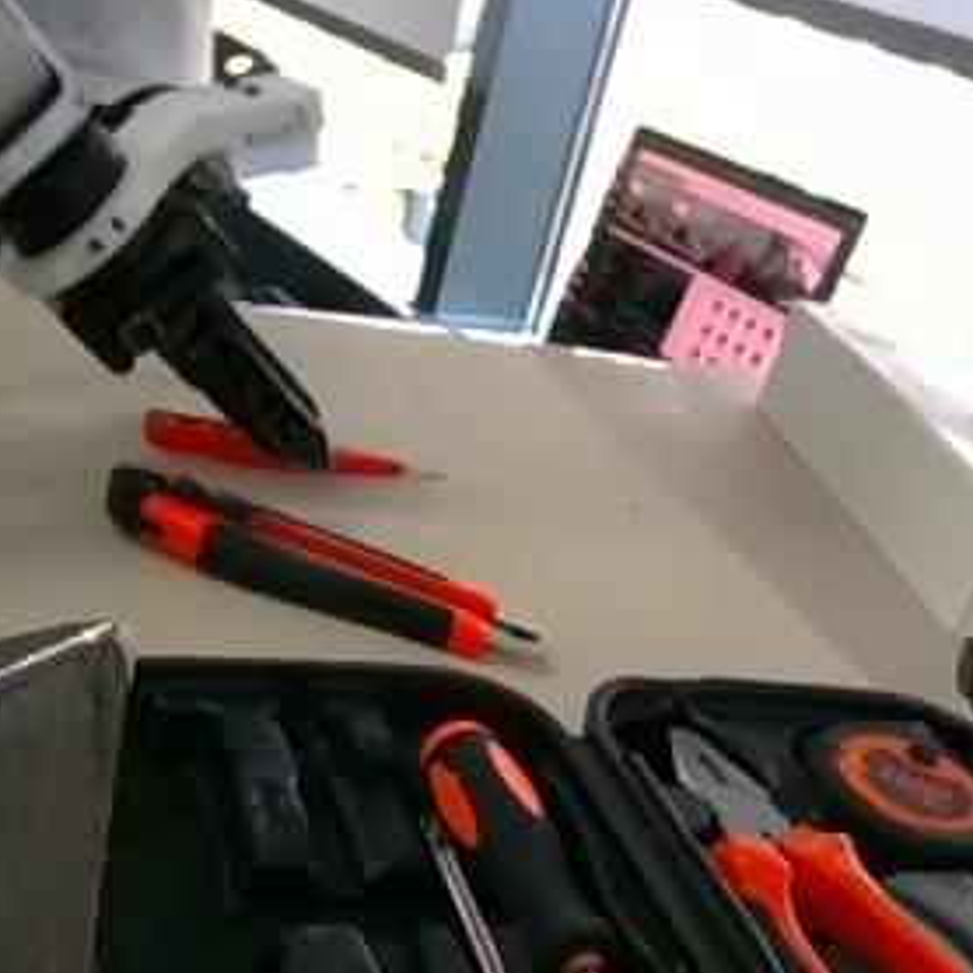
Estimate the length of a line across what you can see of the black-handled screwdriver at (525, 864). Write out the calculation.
True size ≈ 2.4 cm
Edges: (476, 891), (563, 845)
Size in the image = √((563 - 476)² + (891 - 845)²) = 98 px
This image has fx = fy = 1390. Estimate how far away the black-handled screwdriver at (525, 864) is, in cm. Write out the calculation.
Distance from the camera = focal length × true size / size in the image = 1390 × 2.4 / 98 = 34.0 cm
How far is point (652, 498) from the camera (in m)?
0.625
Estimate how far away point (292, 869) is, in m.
0.311
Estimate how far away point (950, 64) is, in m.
0.985
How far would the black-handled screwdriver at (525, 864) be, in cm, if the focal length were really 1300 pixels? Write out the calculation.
Distance from the camera = focal length × true size / size in the image = 1300 × 2.4 / 98 = 31.8 cm
